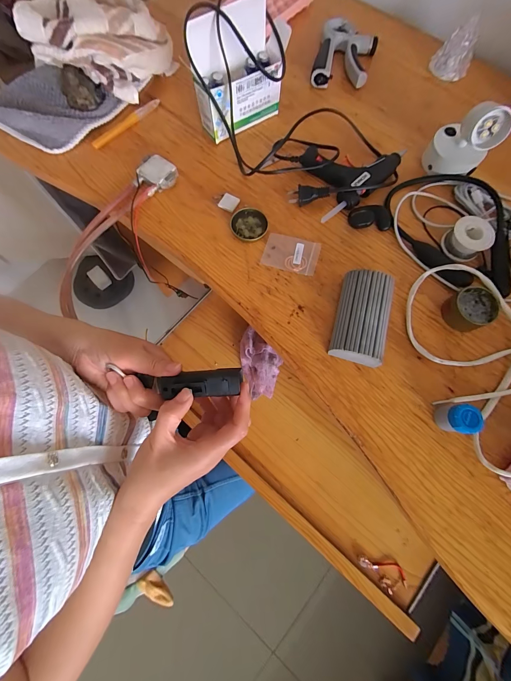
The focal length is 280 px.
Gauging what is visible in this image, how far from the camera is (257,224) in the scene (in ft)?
1.272

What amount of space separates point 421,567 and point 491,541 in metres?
0.127

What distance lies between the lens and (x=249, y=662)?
0.933 metres

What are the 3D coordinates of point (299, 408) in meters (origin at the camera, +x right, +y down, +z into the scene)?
(0.068, 0.105, 0.426)

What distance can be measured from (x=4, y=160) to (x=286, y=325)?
0.962m

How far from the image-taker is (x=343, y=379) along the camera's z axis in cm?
32.9

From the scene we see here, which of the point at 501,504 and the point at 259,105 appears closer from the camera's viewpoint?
the point at 501,504

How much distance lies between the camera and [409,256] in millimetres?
372

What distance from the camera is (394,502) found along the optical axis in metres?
0.389

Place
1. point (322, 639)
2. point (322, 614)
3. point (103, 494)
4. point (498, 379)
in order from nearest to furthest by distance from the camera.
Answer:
point (103, 494)
point (498, 379)
point (322, 639)
point (322, 614)

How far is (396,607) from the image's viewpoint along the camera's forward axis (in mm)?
349

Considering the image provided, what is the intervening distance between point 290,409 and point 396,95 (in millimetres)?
546

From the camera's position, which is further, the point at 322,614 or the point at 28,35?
the point at 322,614

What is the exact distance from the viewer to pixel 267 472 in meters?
0.398

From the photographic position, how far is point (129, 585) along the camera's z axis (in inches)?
19.29

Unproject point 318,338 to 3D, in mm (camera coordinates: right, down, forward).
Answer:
(79, -3, 343)

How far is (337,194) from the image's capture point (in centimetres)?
38.4

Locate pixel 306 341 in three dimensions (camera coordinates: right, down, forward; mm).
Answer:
(64, 1, 342)

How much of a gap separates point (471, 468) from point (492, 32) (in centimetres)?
76.2

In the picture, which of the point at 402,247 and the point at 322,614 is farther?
the point at 322,614

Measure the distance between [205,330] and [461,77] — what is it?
59.8 centimetres

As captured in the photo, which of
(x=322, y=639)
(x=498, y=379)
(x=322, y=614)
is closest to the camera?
(x=498, y=379)

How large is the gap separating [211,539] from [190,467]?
1747 mm
